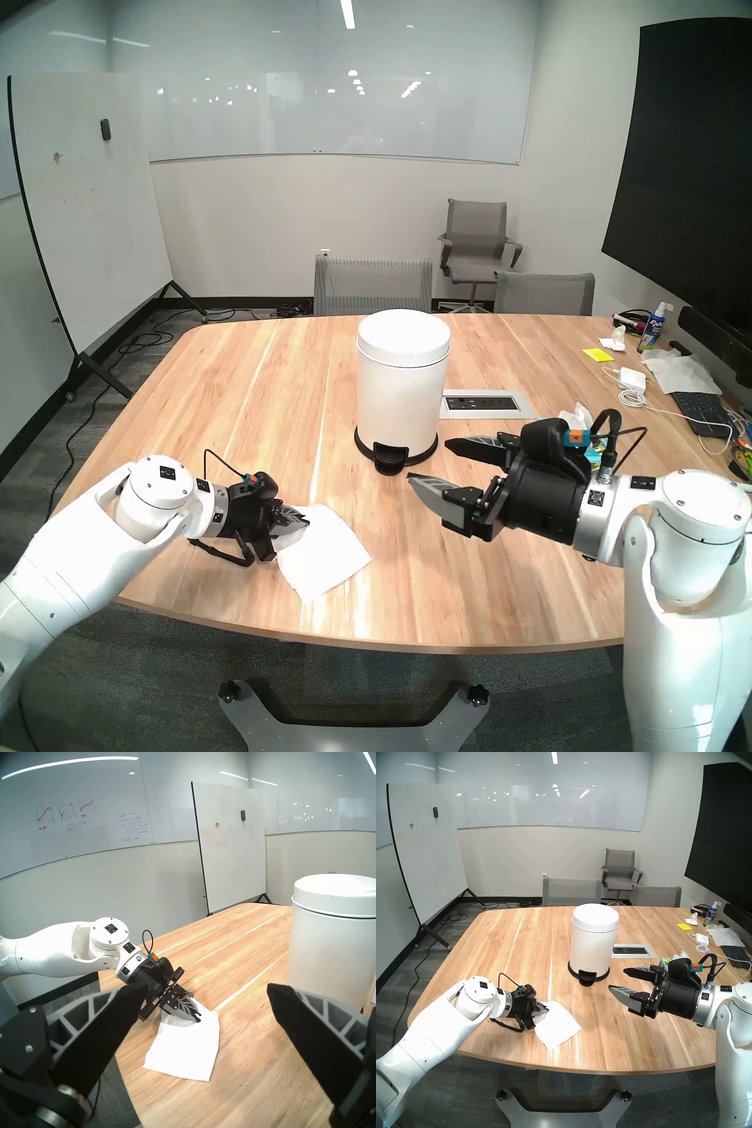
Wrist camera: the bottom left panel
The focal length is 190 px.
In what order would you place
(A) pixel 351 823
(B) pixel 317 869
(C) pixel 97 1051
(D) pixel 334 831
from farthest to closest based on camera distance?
(B) pixel 317 869, (D) pixel 334 831, (A) pixel 351 823, (C) pixel 97 1051

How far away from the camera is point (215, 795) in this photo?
1832 millimetres

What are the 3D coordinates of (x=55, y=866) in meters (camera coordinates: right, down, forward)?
(-1.163, -0.631, 1.498)

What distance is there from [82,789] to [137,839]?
27.08 inches

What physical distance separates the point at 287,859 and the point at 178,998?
287.0 cm

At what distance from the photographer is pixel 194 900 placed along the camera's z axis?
7.970ft

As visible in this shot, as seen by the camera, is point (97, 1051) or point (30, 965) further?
point (30, 965)

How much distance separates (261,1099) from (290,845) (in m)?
2.983

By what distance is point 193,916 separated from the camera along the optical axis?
2485 millimetres

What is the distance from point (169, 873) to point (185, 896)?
36.0cm

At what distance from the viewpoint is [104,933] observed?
0.373m

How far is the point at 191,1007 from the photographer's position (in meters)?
0.397

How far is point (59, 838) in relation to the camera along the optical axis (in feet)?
4.708

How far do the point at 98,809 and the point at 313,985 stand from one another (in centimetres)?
205.0

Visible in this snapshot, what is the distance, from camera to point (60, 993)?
184.5cm

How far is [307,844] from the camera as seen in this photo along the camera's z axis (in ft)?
7.062

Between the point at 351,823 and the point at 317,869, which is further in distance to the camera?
the point at 317,869

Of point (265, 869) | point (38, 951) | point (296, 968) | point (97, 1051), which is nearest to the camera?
point (97, 1051)

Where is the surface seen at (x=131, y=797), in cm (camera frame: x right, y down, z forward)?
(-57.6, -138.2, 163.4)

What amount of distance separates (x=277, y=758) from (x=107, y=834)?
250.3cm

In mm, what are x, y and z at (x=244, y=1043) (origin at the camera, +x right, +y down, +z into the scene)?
(104, 197, 326)

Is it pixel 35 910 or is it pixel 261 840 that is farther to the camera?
pixel 261 840

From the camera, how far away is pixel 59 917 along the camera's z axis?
5.389ft
